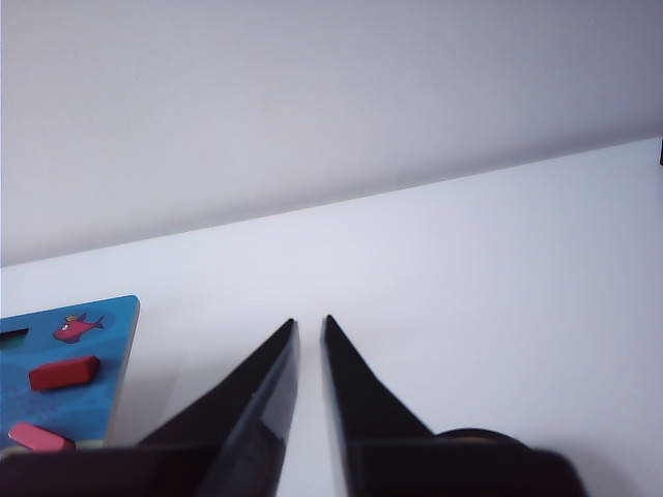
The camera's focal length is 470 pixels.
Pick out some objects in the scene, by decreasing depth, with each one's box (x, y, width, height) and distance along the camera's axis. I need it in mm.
- blue puzzle board: [0, 296, 139, 158]; 282 mm
- red block: [29, 356, 70, 34]; 254 mm
- red block: [8, 421, 67, 30]; 237 mm

